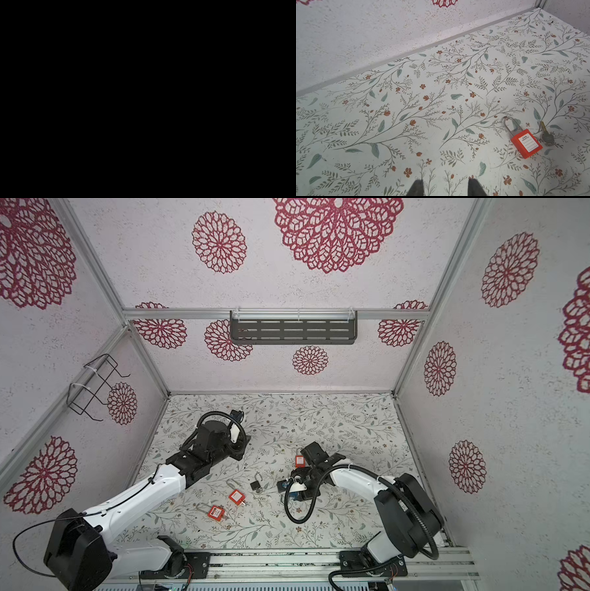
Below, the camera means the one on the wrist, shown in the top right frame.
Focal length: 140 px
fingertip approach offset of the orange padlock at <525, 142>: 16.1 centimetres
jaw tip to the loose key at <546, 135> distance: 31.5 centimetres
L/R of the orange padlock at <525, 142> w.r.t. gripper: right
